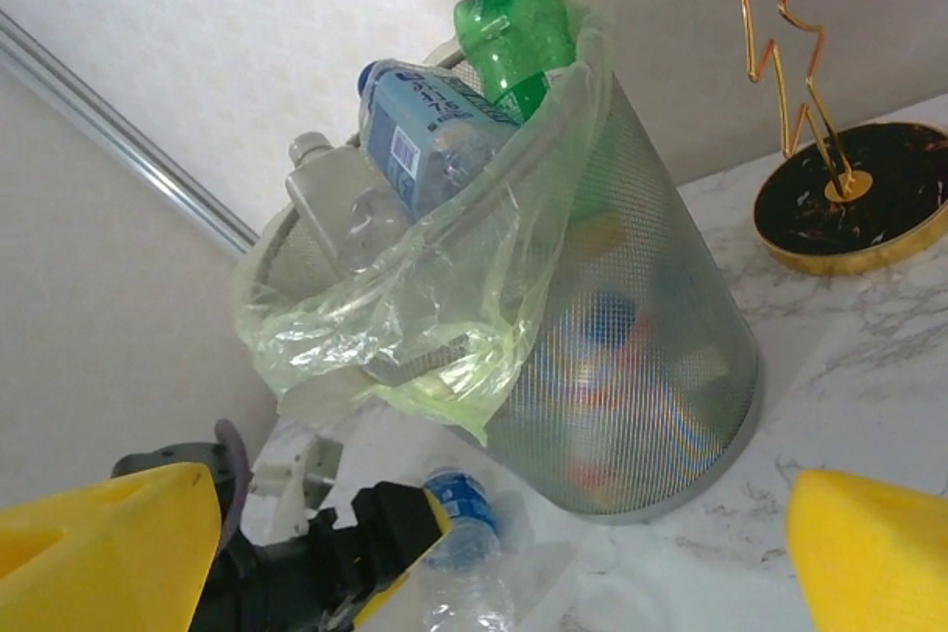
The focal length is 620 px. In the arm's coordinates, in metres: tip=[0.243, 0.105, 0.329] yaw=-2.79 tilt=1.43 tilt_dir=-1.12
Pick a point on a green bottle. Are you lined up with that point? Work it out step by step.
Green bottle: at (515, 38)
Going straight down, the gripper lands: below the picture
Gap right in the picture ≈ 0.004 m
Gap up in the picture ≈ 0.272 m
Picture right, in the arm's axes = (cos(yaw), sin(yaw)) = (cos(-2.79), sin(-2.79)) = (-0.939, -0.344)
Picture up, in the arm's axes = (-sin(yaw), cos(yaw)) = (0.344, -0.939)
Move = gap right * picture right + gap up * picture up = 0.004 * (-0.939, -0.344) + 0.272 * (0.344, -0.939) = (0.090, -0.257) m
New position = tip + move = (0.243, 0.105) + (0.090, -0.257) = (0.333, -0.152) m
Distance to move = sqrt(0.090^2 + (-0.257)^2) = 0.272 m
Lined up (within 0.02 m)? 0.272 >= 0.02, so no
